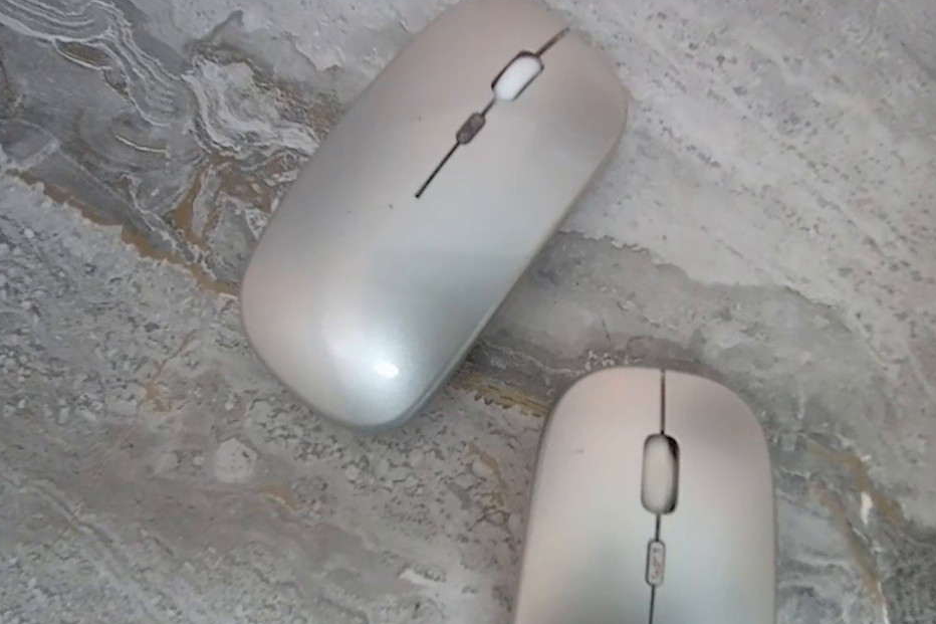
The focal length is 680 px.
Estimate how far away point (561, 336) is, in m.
0.174
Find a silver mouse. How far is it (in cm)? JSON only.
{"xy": [420, 212], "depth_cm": 15.1}
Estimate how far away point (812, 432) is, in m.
0.171
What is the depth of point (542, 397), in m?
0.171
